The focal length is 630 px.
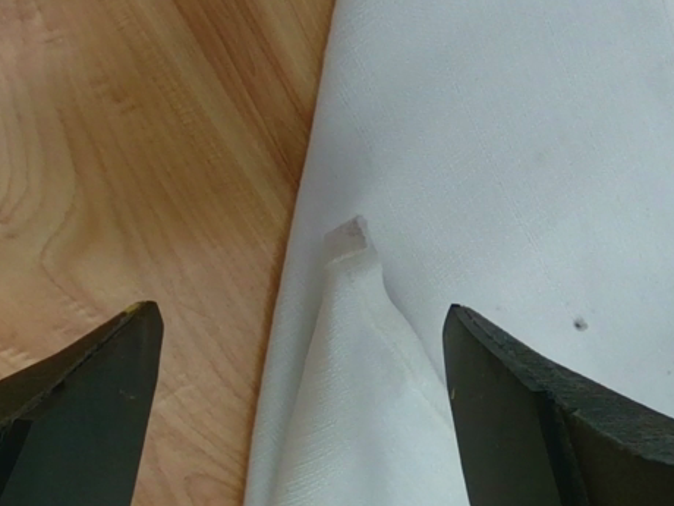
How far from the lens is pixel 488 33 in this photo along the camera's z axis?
0.197 meters

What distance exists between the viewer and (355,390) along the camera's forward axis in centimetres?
21.3

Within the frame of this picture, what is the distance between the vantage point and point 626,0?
0.697 ft

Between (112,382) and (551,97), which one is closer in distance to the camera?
(112,382)

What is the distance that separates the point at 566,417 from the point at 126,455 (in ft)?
0.268

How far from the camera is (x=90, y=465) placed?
3.92 inches

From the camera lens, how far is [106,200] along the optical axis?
17.0 centimetres

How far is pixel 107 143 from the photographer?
166 millimetres

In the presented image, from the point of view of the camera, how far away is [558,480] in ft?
0.277

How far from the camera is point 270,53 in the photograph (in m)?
0.175

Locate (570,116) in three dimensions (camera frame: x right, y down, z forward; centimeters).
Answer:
(7.9, -4.6, 21.8)

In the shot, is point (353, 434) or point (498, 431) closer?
point (498, 431)

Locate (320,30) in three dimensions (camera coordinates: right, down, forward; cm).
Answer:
(-0.5, -6.3, 17.8)

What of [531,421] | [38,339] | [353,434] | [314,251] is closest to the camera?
[531,421]

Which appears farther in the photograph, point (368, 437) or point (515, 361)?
point (368, 437)

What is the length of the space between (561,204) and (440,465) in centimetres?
10.7

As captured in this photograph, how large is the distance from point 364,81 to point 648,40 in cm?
10.8

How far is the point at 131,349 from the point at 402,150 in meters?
0.109

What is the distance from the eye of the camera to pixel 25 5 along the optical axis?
0.149 meters

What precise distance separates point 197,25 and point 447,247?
0.107 m

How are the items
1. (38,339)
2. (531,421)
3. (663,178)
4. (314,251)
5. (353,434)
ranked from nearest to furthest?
(531,421)
(38,339)
(314,251)
(353,434)
(663,178)

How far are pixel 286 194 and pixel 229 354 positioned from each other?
0.054 metres

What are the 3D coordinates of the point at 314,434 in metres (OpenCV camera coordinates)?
(-0.008, 0.062, 0.215)
